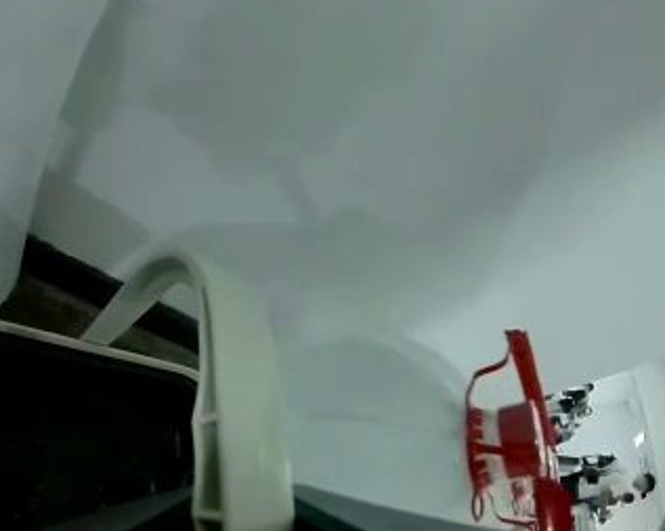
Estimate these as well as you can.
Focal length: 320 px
**how far away is the surface at <506, 286> from the camera in this shot
(Unit: centimeters)**
The surface at <506, 286> sits about 41.7 centimeters away.

**Seen from the camera, which is farther off, the surface at <112, 185> or the surface at <168, 68>?**
Looks like the surface at <112, 185>.

**I'm trying to figure out if the surface at <363, 231> or the surface at <370, 53> is closer to the camera. Which?**
the surface at <370, 53>

